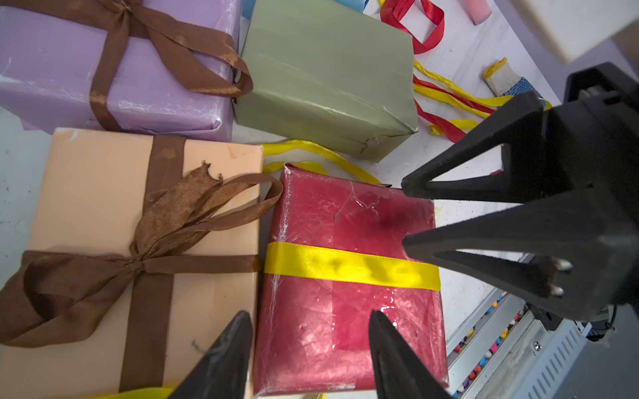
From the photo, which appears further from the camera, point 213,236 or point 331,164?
point 331,164

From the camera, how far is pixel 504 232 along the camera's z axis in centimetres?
9.2

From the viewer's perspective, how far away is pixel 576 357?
0.968ft

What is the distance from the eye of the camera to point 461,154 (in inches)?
5.25

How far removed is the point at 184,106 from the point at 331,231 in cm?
12.9

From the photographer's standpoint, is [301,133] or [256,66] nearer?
[256,66]

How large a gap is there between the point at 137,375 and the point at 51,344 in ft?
0.15

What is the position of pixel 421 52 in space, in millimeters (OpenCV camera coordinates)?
(166, -209, 347)

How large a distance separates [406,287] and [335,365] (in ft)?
0.24

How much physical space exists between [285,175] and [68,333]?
14.2 centimetres

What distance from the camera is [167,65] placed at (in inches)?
5.98

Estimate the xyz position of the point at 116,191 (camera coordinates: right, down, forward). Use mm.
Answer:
(-124, -3, 141)

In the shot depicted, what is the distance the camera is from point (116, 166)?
144mm

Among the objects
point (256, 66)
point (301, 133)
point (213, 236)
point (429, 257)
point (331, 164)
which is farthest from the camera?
point (331, 164)

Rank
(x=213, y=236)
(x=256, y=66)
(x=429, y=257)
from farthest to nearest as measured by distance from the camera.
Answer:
(x=256, y=66), (x=213, y=236), (x=429, y=257)

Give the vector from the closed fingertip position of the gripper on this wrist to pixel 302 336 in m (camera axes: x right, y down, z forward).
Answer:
(-0.007, 0.031, 0.045)

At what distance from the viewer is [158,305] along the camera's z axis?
133 millimetres

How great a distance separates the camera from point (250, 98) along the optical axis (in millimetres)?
196

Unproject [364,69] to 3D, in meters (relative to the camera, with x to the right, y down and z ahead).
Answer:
(0.049, -0.117, 0.221)

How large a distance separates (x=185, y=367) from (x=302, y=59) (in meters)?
0.23

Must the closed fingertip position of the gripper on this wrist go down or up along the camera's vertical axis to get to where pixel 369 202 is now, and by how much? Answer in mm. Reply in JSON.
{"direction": "up", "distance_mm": 46}

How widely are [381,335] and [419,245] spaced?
2.30 inches

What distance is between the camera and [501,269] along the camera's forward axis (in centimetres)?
11.6

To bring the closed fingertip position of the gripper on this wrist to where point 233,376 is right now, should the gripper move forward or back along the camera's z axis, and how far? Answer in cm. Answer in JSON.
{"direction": "back", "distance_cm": 3.1}

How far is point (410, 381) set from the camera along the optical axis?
0.06 m

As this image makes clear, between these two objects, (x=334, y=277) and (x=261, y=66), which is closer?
(x=334, y=277)

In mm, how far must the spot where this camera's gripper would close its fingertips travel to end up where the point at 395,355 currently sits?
36
